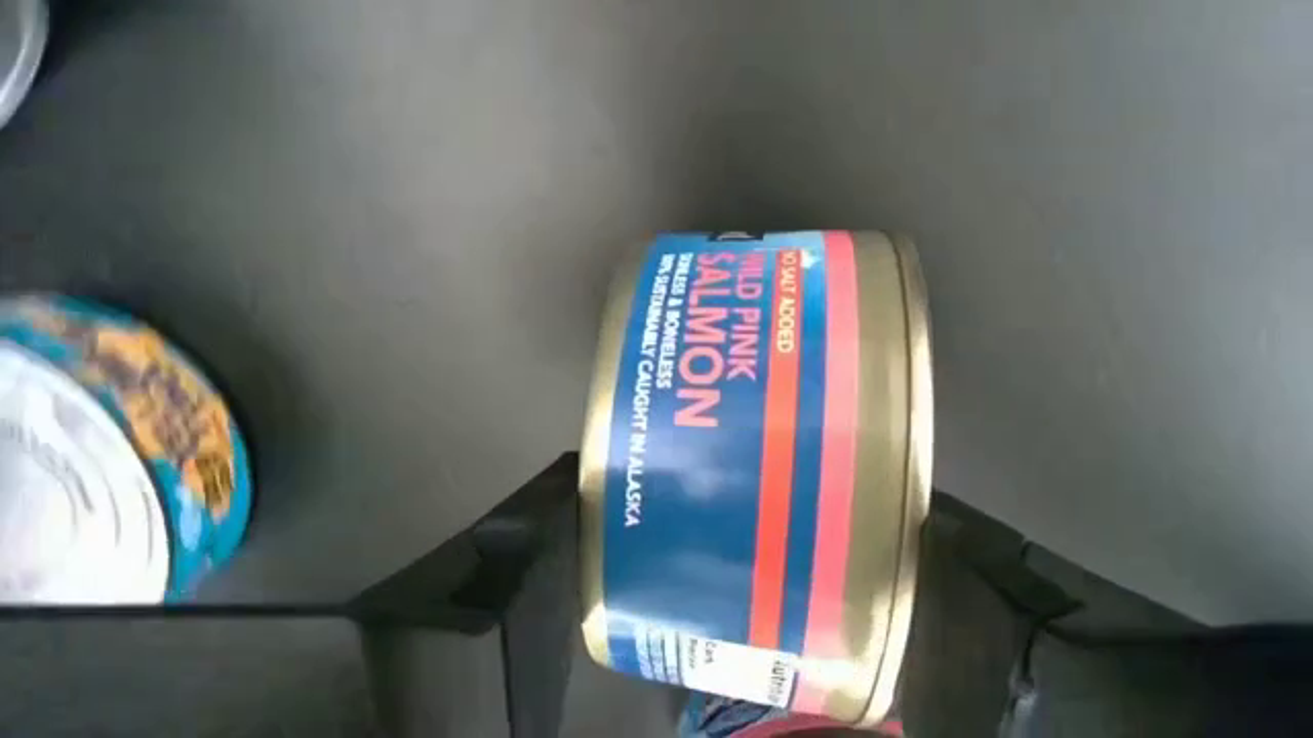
Could you tell me the width of the salmon tin at (749, 472) (centimetres)? No need to be exact.
4 cm
Along its longest axis, how long is the salmon tin at (749, 472) (centimetres)? No need to be exact.
7 cm
depth check: the salmon tin at (749, 472) vs the teal-labelled tin at (103, 452), which is farther
the teal-labelled tin
Quick check: how far is the salmon tin at (749, 472) from the teal-labelled tin at (103, 452) (centimetres)? No need to be exact.
14 cm
